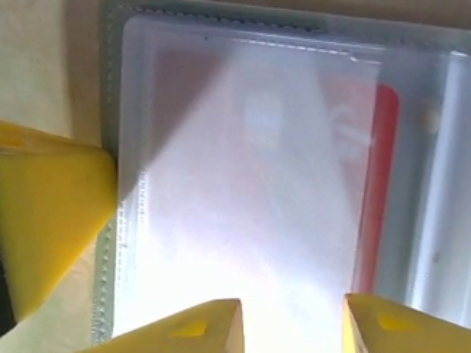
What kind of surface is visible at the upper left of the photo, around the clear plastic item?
A beige or tan surface

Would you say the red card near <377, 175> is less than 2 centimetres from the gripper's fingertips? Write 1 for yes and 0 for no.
0

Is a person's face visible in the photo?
No, there is none.

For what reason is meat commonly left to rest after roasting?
Resting allows the juices to redistribute, so that the meat remains moist when it is carved.

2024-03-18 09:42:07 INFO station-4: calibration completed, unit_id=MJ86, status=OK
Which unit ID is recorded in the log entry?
The recorded unit ID is MJ86.

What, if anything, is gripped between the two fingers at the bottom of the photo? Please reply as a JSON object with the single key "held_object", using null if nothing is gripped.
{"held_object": null}

